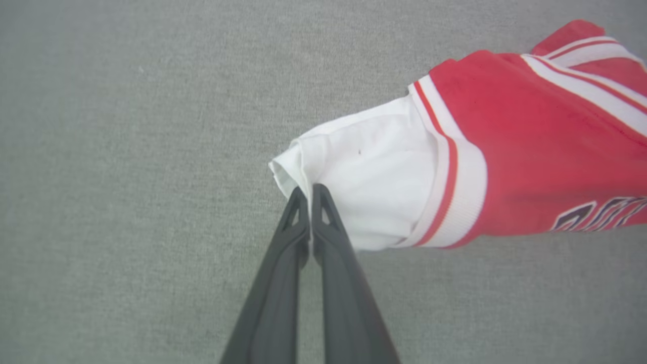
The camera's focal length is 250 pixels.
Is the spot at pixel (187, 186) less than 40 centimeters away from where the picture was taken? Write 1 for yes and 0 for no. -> 1
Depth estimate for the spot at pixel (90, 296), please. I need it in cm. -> Roughly 15 centimeters.
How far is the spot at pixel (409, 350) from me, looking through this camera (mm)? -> I'd say 145 millimeters.
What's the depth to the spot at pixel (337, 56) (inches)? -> Maybe 8 inches.
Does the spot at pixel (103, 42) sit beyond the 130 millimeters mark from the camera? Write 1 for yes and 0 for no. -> 1
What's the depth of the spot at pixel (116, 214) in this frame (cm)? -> The spot at pixel (116, 214) sits about 16 centimeters away.
